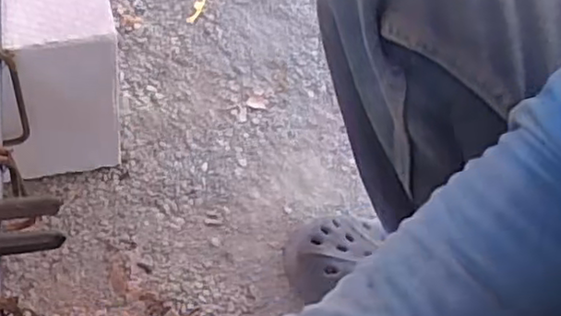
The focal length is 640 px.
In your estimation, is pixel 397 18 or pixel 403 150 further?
pixel 403 150

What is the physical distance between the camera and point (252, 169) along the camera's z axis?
28.89 inches

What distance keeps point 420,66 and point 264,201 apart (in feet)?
1.175

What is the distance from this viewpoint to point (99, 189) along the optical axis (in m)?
0.686

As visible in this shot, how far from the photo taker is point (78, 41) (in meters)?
0.550

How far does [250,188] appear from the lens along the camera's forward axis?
2.358 ft

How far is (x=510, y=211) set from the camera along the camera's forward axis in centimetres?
32.4

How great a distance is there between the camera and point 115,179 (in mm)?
696

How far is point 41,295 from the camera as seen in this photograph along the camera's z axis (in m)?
0.600

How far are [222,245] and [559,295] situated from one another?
1.297 ft

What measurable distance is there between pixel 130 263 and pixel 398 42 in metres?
0.375

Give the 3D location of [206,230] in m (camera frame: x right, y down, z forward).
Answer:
(-0.080, 0.077, 0.680)

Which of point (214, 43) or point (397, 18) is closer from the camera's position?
point (397, 18)

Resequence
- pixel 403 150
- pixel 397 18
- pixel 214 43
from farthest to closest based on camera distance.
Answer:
pixel 214 43 → pixel 403 150 → pixel 397 18

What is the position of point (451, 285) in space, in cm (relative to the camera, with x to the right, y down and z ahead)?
(7.6, 6.0, 32.7)

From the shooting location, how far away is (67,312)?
594mm

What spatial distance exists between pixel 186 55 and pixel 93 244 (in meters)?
0.296

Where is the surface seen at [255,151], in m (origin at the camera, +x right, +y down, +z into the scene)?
(-0.032, -0.008, 0.753)

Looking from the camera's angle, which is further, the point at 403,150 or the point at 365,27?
the point at 403,150

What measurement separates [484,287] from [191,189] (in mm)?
422

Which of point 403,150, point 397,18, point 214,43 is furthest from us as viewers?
point 214,43

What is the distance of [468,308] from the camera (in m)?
0.325

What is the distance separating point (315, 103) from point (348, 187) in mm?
126
